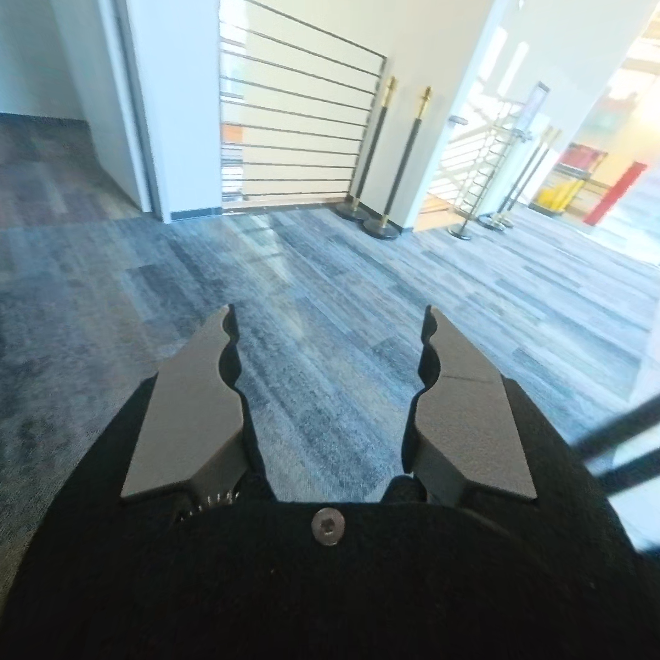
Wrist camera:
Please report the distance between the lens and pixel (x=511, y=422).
around 0.073 metres

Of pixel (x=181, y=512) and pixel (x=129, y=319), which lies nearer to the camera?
pixel (x=181, y=512)

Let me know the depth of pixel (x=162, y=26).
around 1.280 metres

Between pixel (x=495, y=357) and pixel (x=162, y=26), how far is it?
around 2.261 metres

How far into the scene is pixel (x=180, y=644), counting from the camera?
around 0.039 metres

